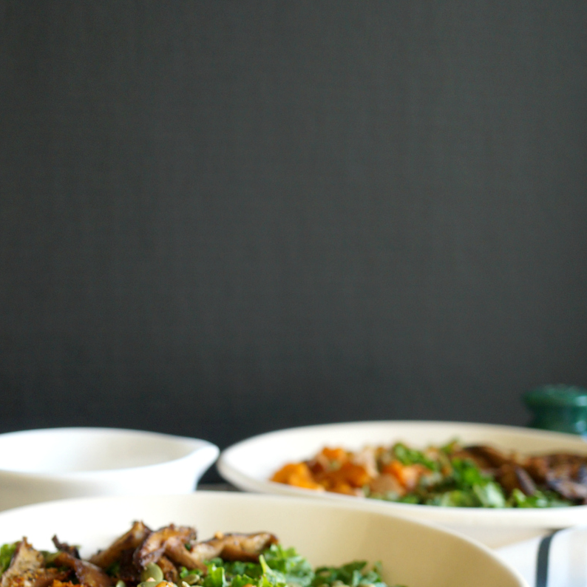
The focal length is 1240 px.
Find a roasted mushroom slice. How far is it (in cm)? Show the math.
Location: (219, 548)
Edges: (168, 554), (276, 540)
Apparent size = √((276 - 168)² + (554 - 540)²) = 109 px
Actual size ≈ 4.4 cm
Distance = focal length · actual size / apparent size = 1240 · 4.4 / 109 = 50.1 cm
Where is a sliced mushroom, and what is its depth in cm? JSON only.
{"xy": [22, 579], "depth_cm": 45.2}
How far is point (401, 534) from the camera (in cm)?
50.9
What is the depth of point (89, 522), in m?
0.520
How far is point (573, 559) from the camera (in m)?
0.525
